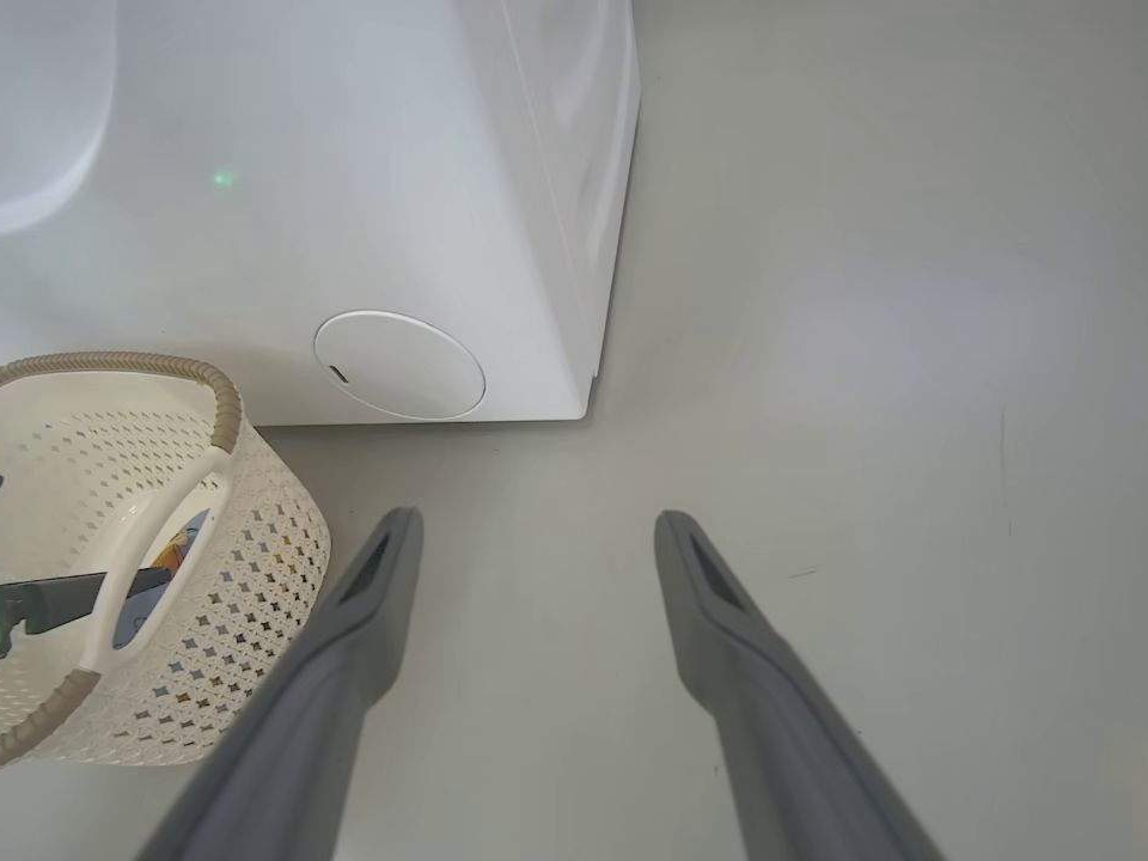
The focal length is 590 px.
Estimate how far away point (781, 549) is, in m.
0.326
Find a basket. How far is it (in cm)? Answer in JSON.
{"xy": [123, 446], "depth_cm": 48.0}
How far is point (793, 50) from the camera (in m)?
0.579
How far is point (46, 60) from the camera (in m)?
0.247
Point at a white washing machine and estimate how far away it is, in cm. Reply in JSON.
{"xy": [284, 189], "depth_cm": 26.6}
